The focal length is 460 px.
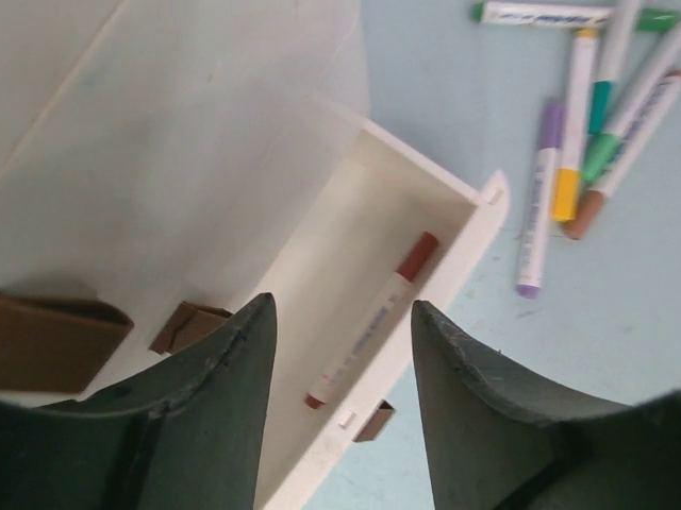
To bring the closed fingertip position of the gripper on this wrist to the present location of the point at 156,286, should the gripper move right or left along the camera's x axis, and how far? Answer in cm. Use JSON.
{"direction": "left", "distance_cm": 5.3}

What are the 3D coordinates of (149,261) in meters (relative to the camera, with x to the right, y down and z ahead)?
(-0.050, 0.002, 0.121)

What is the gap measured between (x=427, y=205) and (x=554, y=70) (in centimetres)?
12.9

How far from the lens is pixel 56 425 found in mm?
43

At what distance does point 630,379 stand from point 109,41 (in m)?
0.30

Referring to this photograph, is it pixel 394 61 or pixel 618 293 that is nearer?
pixel 618 293

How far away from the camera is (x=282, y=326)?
0.953 ft

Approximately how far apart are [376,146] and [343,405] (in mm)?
128

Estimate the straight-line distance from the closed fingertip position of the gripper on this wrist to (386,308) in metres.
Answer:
0.13

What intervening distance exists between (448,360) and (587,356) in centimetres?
21.7

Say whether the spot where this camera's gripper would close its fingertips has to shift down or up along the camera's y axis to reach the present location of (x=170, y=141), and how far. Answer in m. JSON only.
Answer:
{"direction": "up", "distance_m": 0.043}

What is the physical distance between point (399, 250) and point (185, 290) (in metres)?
0.16

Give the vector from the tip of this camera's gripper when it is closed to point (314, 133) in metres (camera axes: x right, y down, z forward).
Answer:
(-0.010, -0.065, 0.025)

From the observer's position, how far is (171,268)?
133 millimetres

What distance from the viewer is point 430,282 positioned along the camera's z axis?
210mm

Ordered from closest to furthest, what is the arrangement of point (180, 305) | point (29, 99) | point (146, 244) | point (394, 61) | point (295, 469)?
point (29, 99) → point (146, 244) → point (180, 305) → point (295, 469) → point (394, 61)

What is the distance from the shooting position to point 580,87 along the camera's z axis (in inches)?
10.99

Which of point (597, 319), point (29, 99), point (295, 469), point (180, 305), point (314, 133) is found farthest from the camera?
point (597, 319)

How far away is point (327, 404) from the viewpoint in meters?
0.27

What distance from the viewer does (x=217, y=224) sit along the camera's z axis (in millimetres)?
144

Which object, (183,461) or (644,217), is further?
(644,217)

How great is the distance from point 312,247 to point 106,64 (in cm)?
22.2

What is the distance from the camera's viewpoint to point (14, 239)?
8.0cm

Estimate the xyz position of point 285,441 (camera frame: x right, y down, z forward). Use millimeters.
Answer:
(-33, 113, 275)

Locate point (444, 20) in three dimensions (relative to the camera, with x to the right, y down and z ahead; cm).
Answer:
(7.0, -15.8, 30.6)

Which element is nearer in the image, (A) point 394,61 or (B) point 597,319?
(B) point 597,319

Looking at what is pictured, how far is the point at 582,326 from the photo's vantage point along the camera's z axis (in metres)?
0.27
